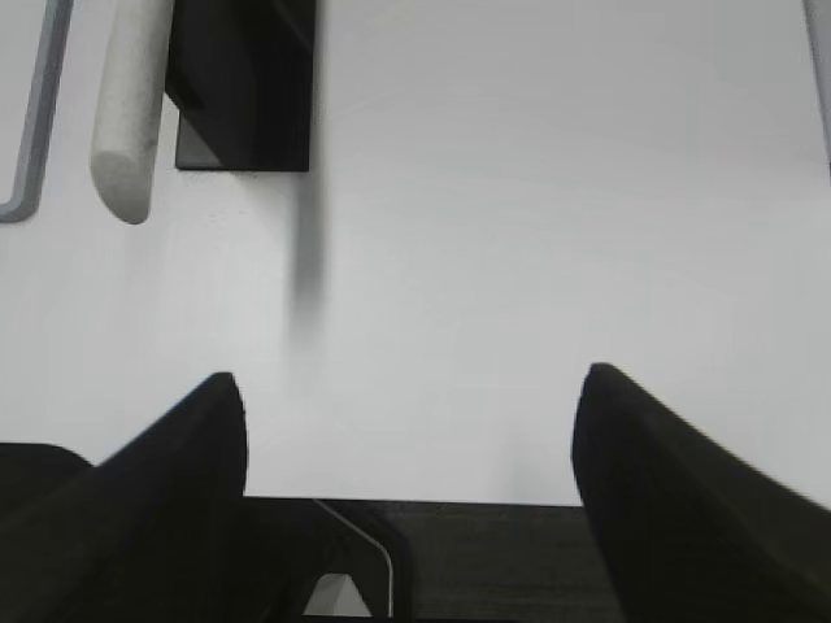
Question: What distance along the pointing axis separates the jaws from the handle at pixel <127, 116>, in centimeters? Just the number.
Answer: 13.6

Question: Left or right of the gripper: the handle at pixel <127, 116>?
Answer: left

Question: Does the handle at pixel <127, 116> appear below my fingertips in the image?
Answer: no

